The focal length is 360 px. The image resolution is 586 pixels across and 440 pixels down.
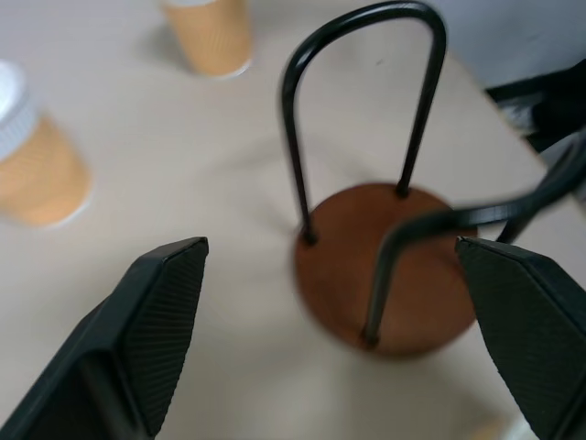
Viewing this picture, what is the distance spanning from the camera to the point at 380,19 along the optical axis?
0.380 feet

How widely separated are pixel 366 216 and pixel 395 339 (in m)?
0.07

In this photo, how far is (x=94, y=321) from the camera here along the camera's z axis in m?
0.06

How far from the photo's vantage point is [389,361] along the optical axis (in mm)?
185

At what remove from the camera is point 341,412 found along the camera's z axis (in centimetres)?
17.4

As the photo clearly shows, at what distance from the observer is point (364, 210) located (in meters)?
0.22

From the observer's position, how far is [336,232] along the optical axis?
0.713 ft

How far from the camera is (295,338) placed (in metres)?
0.20

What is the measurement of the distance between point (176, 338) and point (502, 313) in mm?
72

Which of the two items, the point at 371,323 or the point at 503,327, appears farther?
the point at 371,323

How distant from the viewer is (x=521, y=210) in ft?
0.26

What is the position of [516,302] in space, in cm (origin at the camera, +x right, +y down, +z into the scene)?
(4.7, 1.7, 7.5)

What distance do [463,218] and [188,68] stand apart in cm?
29.7

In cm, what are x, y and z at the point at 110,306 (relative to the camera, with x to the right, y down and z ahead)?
(-3.3, 1.5, 6.5)

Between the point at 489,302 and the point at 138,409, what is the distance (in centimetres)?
7.9

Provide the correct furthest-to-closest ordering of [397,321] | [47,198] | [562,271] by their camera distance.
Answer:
[47,198], [397,321], [562,271]

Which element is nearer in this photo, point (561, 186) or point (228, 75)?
point (561, 186)

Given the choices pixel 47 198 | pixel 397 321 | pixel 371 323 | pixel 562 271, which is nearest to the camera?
pixel 562 271

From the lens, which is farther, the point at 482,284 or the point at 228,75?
the point at 228,75

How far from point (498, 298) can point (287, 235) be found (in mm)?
154

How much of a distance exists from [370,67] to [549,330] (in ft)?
0.88

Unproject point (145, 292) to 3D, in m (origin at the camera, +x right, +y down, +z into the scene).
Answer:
(-0.027, 0.013, 0.066)

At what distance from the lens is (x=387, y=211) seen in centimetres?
21.9
